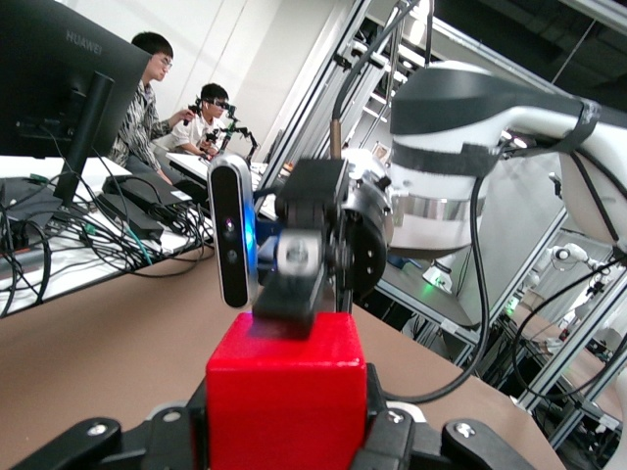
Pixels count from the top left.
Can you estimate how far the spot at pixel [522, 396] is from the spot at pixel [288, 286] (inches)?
Approximately 56.1 inches.
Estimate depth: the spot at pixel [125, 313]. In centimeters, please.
Approximately 68.5 centimeters.
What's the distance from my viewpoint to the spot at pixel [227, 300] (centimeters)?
Approximately 23.0 centimeters.
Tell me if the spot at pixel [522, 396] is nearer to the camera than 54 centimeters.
No.
